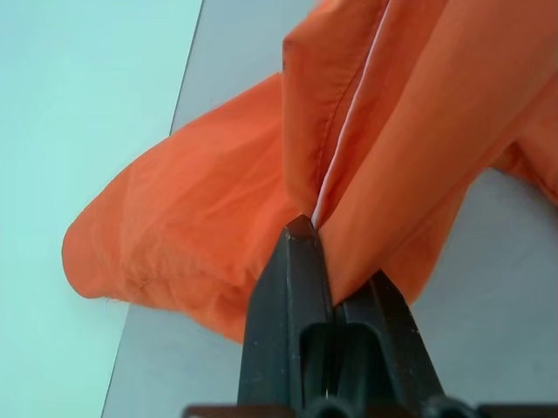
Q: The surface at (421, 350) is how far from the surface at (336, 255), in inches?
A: 0.9
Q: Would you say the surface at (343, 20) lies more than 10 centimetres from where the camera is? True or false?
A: False
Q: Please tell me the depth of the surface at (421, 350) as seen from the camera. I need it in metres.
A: 0.061
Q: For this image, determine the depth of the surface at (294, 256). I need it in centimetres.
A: 7.0
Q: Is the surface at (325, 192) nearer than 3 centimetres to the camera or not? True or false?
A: False
